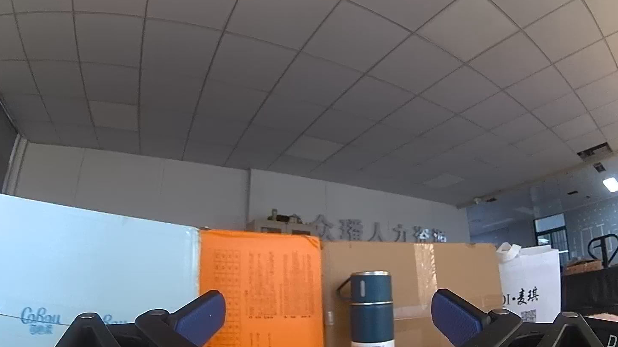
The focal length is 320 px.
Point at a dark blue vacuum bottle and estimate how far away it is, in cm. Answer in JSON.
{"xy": [371, 325], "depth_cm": 43.5}
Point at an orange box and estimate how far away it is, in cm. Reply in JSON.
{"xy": [261, 297], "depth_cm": 45.7}
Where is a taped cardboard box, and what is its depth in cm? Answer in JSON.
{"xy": [414, 284], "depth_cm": 55.7}
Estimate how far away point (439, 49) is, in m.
2.077
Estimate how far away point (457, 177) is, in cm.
457.5
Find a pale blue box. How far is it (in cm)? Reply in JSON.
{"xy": [86, 263], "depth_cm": 28.7}
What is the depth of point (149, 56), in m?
1.959
